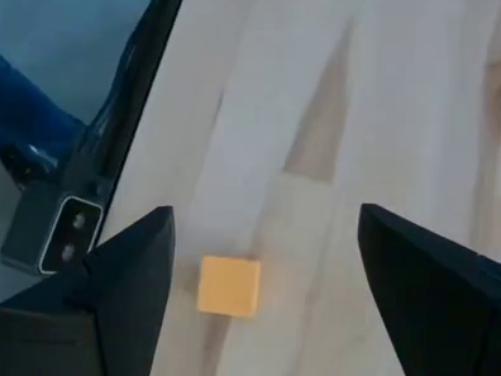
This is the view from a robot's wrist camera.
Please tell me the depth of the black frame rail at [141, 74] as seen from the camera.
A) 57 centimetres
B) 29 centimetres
B)
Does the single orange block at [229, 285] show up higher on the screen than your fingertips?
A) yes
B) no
B)
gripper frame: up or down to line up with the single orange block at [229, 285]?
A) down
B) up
A)
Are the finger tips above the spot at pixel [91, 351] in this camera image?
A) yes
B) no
A)
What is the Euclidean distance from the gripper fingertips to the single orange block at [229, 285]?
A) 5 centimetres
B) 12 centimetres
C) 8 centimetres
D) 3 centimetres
B)
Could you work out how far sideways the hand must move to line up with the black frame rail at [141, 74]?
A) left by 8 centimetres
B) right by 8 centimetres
A)
